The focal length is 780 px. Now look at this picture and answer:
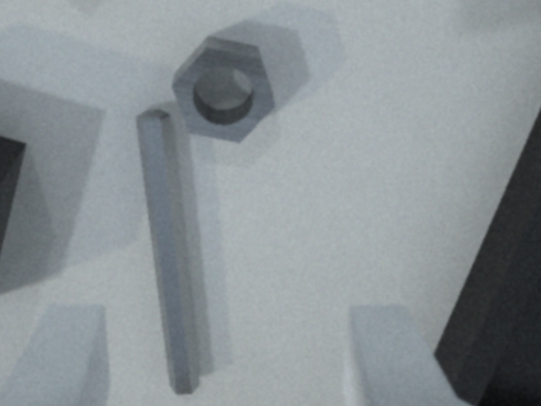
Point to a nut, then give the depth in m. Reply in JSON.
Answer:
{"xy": [223, 118], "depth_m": 0.168}

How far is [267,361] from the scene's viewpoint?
0.20m

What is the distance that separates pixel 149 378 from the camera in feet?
0.67

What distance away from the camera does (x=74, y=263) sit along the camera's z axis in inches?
7.44

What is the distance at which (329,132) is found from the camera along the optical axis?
177 millimetres

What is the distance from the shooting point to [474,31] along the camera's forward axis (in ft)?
0.55

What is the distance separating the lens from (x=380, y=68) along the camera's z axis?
0.562ft

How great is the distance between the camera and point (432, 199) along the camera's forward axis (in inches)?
7.32

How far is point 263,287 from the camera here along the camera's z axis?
194 mm
